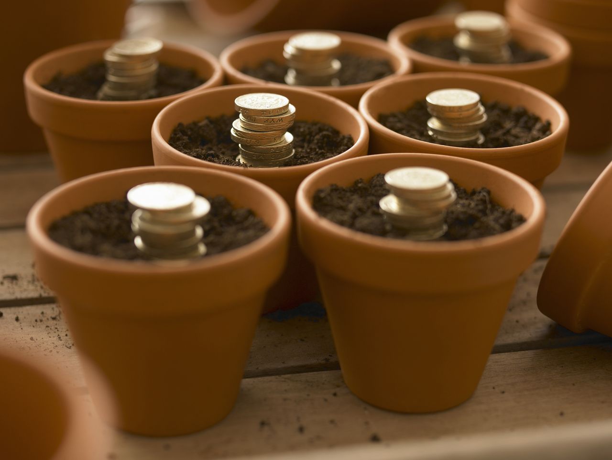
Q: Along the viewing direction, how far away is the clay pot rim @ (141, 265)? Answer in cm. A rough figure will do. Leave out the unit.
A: 37
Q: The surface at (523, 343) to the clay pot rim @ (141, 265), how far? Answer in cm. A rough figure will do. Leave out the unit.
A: 18
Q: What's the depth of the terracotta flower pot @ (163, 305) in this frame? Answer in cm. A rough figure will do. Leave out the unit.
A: 37
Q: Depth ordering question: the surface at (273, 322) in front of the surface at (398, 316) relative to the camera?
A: No.
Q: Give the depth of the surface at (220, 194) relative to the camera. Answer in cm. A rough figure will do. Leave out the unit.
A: 43
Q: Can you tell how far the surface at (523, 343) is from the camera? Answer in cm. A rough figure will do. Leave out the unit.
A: 47
